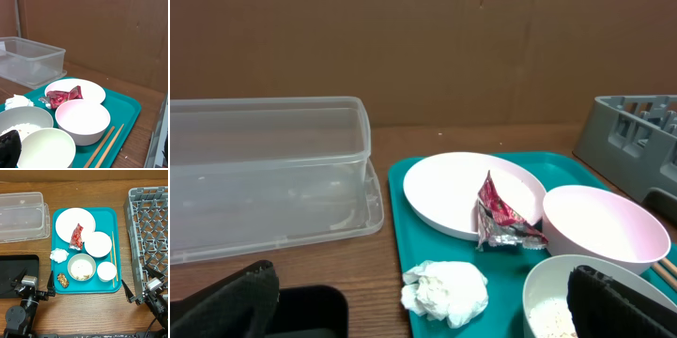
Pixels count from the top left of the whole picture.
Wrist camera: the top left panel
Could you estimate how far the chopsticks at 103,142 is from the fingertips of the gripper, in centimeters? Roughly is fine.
25

